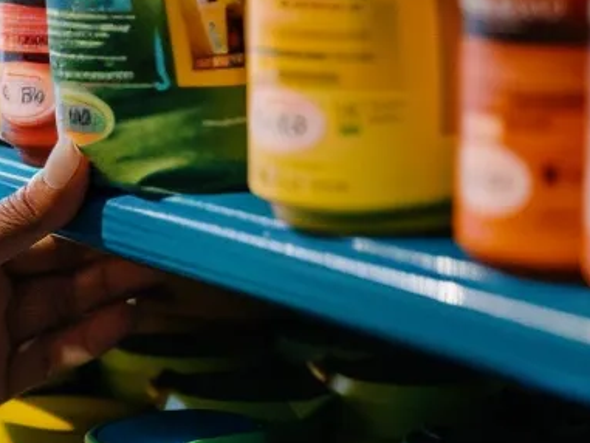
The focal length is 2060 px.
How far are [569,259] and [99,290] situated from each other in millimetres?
654

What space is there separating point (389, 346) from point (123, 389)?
7.4 inches

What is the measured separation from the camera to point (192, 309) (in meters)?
1.50

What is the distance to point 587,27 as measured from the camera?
0.83 meters

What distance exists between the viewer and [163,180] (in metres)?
1.11

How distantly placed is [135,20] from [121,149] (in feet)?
0.24

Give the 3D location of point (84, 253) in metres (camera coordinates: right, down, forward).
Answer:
(-0.15, 0.02, 1.50)

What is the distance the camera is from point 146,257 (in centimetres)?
110

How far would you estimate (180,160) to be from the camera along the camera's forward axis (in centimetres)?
110

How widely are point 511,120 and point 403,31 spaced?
10 cm

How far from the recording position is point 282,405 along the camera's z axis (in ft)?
4.25

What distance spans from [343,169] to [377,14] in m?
0.07

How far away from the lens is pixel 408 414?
1.29 meters

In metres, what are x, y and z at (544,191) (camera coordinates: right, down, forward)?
(0.10, -0.01, 0.86)

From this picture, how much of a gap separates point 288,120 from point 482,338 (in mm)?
144

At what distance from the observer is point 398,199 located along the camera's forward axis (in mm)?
944

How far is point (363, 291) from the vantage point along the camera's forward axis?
0.94m

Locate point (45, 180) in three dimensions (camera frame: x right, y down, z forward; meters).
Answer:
(-0.14, -0.02, 1.14)
